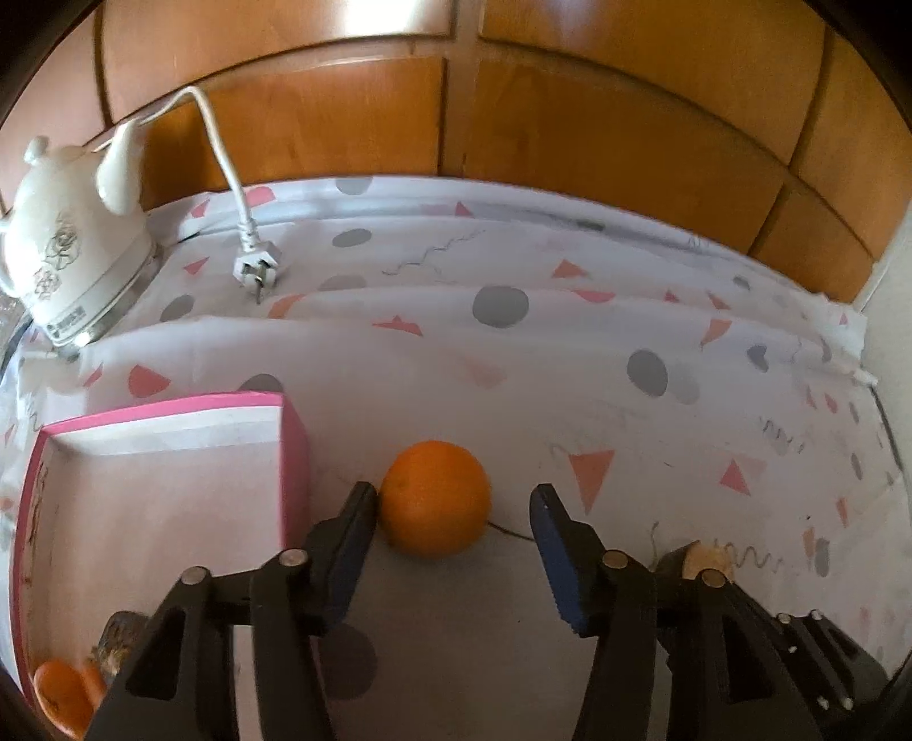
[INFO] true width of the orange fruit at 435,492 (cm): 3.6
